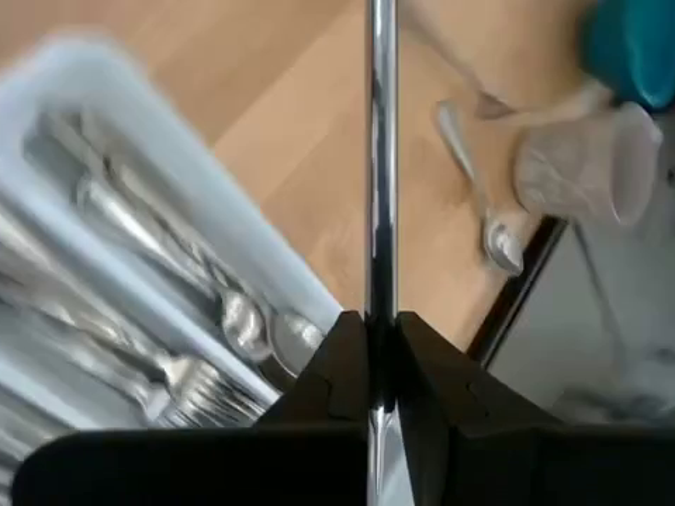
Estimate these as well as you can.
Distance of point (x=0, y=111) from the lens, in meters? About 0.169 meters.
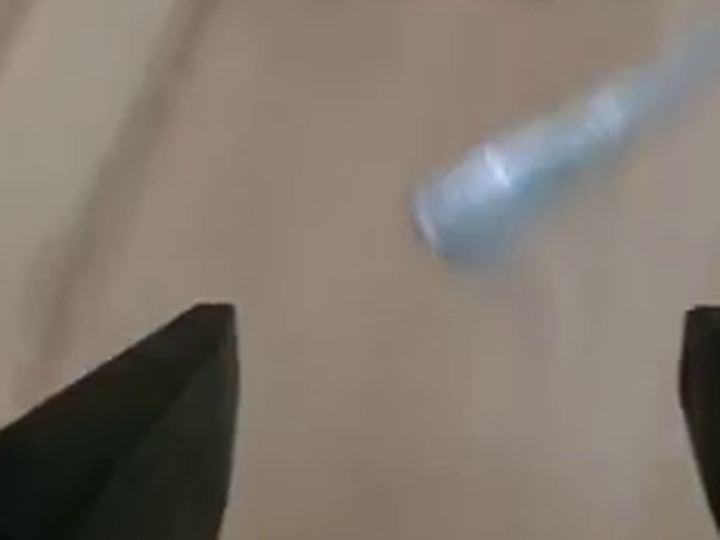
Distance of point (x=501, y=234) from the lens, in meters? About 0.249 meters.
